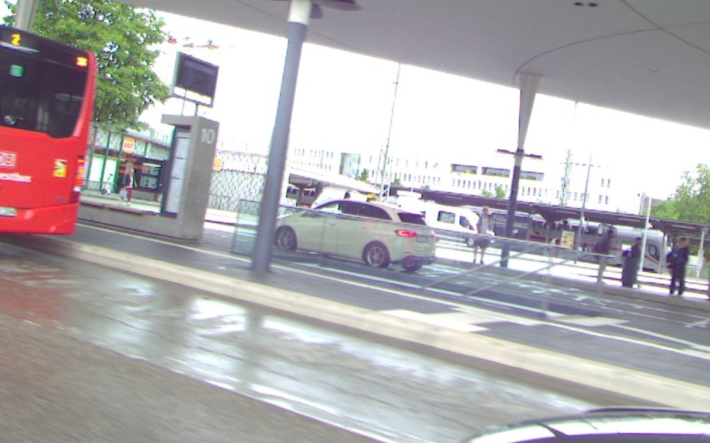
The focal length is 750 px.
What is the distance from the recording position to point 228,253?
48.7ft

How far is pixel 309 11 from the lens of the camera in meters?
11.8

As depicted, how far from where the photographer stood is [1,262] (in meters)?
10.4

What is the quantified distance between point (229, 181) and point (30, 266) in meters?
44.9

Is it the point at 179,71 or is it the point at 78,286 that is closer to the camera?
the point at 78,286

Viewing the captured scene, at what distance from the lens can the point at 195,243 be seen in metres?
16.2

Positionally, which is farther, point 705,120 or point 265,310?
point 705,120

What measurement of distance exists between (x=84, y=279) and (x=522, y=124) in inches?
756

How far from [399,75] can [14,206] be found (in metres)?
44.0

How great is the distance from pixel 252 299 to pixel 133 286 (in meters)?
1.95

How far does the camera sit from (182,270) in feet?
34.4

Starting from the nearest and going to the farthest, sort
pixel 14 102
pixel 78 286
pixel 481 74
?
pixel 78 286 → pixel 14 102 → pixel 481 74

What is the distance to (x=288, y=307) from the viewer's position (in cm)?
930

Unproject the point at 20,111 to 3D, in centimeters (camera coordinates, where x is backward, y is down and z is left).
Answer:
(-1057, -143, 446)

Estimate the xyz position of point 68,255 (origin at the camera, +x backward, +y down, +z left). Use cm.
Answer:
(-1177, 48, 425)

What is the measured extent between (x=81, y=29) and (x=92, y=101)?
29.0m

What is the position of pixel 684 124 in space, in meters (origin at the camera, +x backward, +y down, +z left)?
(-31.25, -4.06, -14.32)

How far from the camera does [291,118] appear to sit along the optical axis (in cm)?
1171

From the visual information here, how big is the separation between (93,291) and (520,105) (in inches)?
782

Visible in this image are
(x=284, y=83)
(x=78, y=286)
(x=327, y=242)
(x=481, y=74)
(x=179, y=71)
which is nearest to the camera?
(x=78, y=286)

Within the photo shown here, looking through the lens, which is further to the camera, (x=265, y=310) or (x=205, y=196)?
(x=205, y=196)

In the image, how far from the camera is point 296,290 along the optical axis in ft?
32.5

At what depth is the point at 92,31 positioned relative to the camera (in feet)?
126
